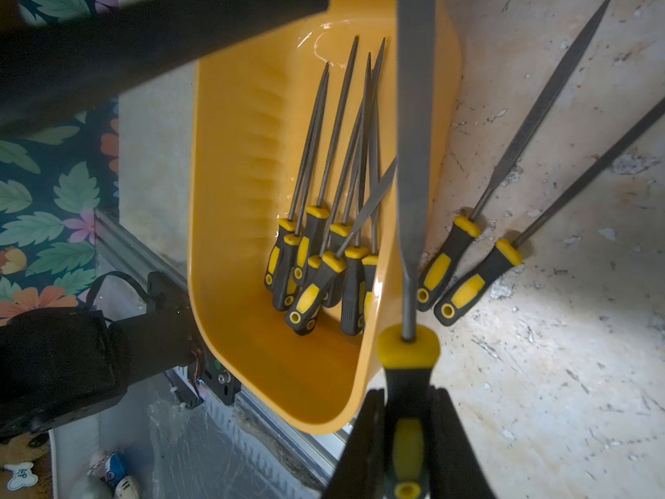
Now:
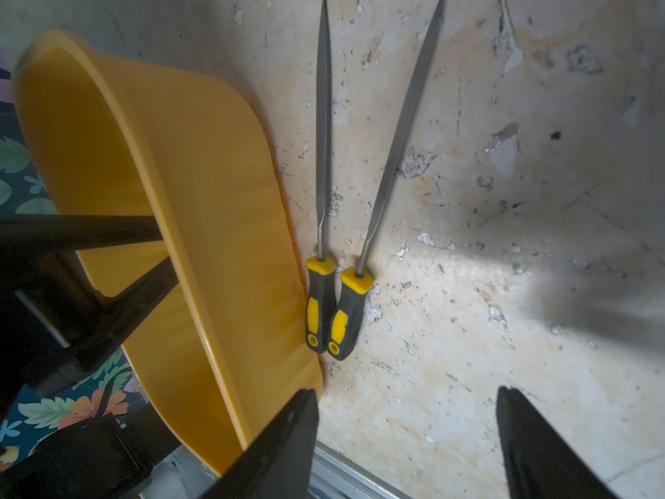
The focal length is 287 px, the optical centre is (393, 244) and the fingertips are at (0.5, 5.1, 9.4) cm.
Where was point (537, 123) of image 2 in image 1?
out of view
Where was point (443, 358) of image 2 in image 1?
[570, 353]
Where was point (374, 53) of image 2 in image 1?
[634, 54]
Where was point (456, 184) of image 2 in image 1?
out of view
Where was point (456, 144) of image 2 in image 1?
out of view
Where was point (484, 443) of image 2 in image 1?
[579, 449]
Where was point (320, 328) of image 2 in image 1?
[438, 286]
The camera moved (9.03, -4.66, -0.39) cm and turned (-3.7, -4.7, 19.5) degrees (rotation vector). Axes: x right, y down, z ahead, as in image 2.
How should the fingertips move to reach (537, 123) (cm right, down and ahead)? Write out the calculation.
In image 1: out of view, so can't triangulate
Estimated depth ≈ 9.6 cm
Right of the camera ≈ 4.8 cm
Down from the camera ≈ -3.8 cm
Offset = (right, down, depth) - fingertips = (4.8, -3.8, 9.6) - (0.5, 5.1, 9.4) = (4.3, -8.9, 0.2) cm
Would the fingertips close on that exact spot? no
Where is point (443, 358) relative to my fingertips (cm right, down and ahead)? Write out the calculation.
In image 1: (570, 353)
Lens distortion: small
Without the rotation = (570, 353) rotated by (3.7, 4.7, -19.5) degrees = (626, 267)
Disparity in x = 626 - 443 = 183 px
Pixels from centre = 626 - 393 = 233 px
Depth = (focal length × move right - pixels from centre × move ahead) / disparity = (287 × 9.03 - 233 × (-0.39)) / 183 = (2591.61 - (-90.87)) / 183 = 2682.48 / 183 = 14.7 cm
Right of the camera ≈ 2.5 cm
Down from the camera ≈ 5.4 cm
Offset = (right, down, depth) - fingertips = (2.5, 5.4, 14.7) - (0.5, 5.1, 9.4) = (2.0, 0.3, 5.3) cm
Would the fingertips close on that exact spot? no
